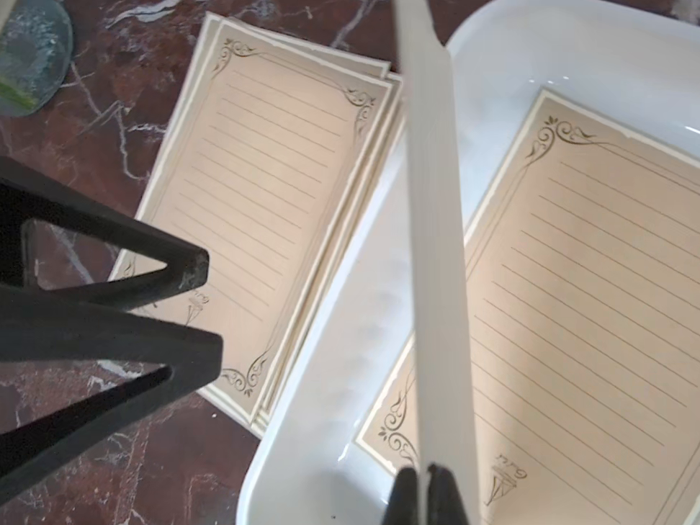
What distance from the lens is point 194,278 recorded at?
0.704 feet

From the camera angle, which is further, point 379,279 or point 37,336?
point 379,279

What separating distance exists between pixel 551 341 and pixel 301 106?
248 mm

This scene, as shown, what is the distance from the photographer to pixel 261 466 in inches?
11.85

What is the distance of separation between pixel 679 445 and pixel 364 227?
0.679ft

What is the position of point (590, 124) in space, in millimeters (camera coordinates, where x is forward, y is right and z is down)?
(283, 152, -81)

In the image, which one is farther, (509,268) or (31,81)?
(31,81)

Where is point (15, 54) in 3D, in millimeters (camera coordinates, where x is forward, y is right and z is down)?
(482, -303, -182)

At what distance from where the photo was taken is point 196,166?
1.414 feet

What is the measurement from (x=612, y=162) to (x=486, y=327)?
12.5 cm

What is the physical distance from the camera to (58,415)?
0.520ft

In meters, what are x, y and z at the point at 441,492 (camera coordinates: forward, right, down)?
(0.087, 0.017, 0.037)

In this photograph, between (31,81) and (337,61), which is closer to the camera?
(337,61)

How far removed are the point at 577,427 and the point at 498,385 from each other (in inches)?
1.98

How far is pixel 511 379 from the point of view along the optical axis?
299 millimetres

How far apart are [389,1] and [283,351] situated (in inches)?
10.23

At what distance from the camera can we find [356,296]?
0.970 feet

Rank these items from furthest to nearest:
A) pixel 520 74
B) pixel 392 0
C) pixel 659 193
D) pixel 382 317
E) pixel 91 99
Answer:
pixel 91 99, pixel 392 0, pixel 382 317, pixel 520 74, pixel 659 193

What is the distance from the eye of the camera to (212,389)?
406mm

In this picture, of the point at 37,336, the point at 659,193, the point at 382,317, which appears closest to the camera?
the point at 37,336

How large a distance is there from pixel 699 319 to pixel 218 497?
1.153 feet

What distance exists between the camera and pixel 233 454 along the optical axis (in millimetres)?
398

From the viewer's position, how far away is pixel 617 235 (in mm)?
272
